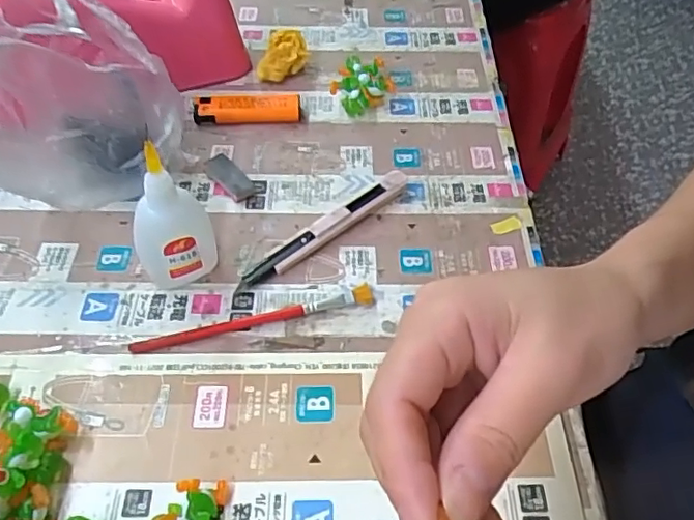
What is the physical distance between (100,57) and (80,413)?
240 millimetres

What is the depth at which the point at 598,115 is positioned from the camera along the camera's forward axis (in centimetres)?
162.5

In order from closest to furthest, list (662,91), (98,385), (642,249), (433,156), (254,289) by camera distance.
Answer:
(642,249) → (98,385) → (254,289) → (433,156) → (662,91)

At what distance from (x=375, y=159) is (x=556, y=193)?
1112 mm

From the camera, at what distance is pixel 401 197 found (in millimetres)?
423

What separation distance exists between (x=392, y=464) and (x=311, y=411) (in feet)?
0.550

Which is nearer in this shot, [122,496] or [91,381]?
[122,496]

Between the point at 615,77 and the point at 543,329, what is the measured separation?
1789mm

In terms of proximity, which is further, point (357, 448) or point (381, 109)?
point (381, 109)

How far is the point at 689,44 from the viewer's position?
184.8 cm

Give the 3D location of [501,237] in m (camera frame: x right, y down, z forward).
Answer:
(0.101, -0.015, 0.401)

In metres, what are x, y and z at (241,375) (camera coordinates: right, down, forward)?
(-0.058, 0.063, 0.337)

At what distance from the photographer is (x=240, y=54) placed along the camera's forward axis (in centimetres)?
49.5

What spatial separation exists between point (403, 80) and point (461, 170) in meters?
0.111

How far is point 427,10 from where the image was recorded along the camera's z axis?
570 mm

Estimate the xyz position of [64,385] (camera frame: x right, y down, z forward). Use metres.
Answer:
(-0.152, 0.068, 0.331)

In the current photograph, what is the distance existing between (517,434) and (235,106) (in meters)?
0.359

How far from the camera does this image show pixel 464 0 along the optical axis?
22.72 inches

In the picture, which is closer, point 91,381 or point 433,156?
point 91,381

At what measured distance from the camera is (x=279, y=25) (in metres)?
0.545

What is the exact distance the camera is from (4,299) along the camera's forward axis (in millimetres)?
367

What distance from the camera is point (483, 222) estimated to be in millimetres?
410

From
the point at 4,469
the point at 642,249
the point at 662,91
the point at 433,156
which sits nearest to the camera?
the point at 642,249
